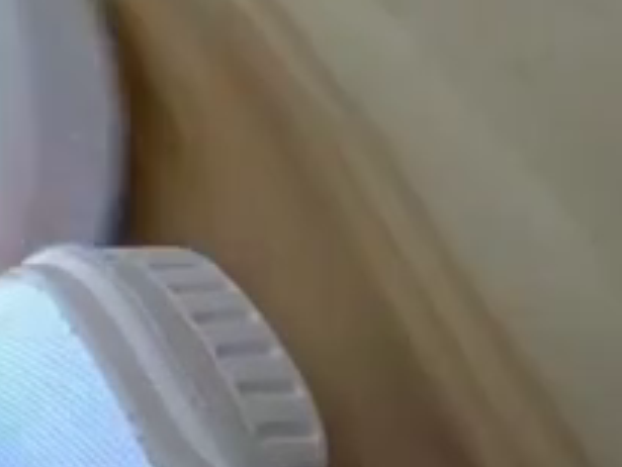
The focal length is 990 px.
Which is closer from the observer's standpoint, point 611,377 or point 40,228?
point 611,377

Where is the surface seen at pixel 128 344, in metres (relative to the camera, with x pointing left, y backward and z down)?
(0.022, -0.114, 0.013)

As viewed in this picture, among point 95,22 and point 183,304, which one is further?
point 95,22

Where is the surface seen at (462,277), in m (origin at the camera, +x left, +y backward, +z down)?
(-0.019, -0.131, 0.006)

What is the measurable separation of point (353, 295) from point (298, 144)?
26 mm

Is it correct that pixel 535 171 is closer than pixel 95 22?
Yes

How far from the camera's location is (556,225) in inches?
4.82

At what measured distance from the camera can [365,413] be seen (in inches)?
5.45

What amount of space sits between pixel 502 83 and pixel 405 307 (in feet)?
0.102

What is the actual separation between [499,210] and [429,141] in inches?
0.59

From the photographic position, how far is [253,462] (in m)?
0.103

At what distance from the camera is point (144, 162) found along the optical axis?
0.180 metres

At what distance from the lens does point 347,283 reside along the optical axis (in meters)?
0.143

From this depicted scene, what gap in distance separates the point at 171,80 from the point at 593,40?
7.9 centimetres

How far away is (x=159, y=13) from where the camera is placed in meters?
0.181

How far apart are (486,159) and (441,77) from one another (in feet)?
0.045

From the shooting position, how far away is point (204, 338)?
0.116 metres

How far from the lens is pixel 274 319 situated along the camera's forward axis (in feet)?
0.501

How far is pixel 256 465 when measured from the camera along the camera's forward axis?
103 mm

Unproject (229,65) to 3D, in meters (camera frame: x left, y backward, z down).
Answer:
(0.014, -0.166, -0.027)

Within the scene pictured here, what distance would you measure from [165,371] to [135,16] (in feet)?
0.314
